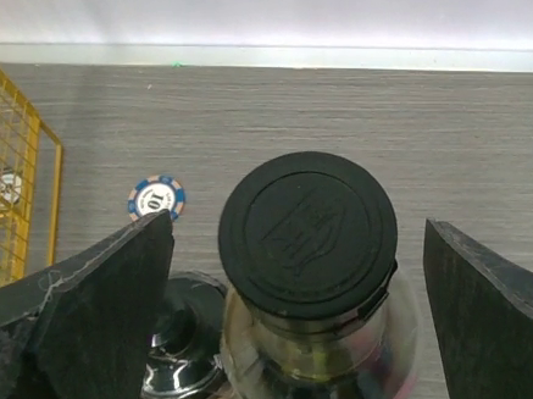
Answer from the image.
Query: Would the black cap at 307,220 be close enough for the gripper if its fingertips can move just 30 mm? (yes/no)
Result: no
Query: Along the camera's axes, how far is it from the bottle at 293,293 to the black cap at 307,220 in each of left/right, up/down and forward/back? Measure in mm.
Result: right by 2, then up by 11, then forward by 5
